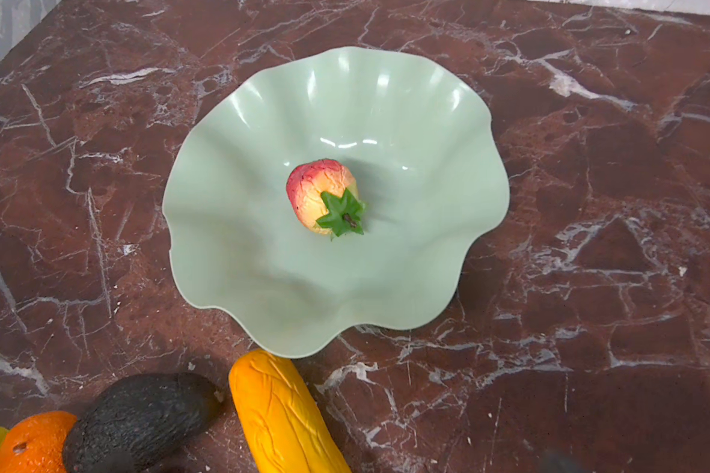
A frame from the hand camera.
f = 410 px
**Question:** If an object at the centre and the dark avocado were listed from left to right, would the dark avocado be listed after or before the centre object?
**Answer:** before

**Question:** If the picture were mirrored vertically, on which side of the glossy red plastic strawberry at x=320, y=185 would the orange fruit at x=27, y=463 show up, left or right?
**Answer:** left

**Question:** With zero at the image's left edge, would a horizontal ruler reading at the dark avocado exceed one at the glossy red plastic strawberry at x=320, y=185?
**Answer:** no

